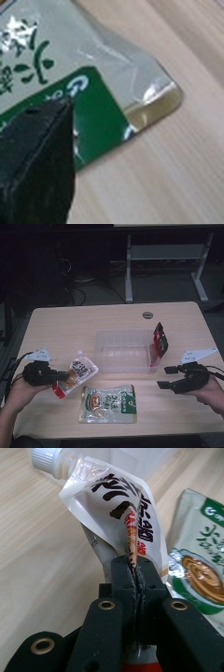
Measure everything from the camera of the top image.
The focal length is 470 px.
camera distance: point [199, 186] less than point [100, 40]?
(A) Yes
(B) No
(A)
Compute the depth of point [54, 80] in camera coordinates.
(A) 13.3 centimetres
(B) 24.7 centimetres
(B)
Tell me if point [205, 115] is beyond 35 centimetres from the camera.
(A) Yes
(B) No
(B)
What's the z-distance of point [91, 128] from the camera?
(A) 39.4 centimetres
(B) 119.3 centimetres
(C) 22.7 centimetres
(D) 68.6 centimetres
(C)
Point [78, 67] — depth?
(A) 6.0 centimetres
(B) 12.1 centimetres
(C) 3.0 centimetres
(D) 24.5 centimetres
(D)
Is point [169, 0] more than 35 centimetres from where the picture was taken?
(A) Yes
(B) No
(B)
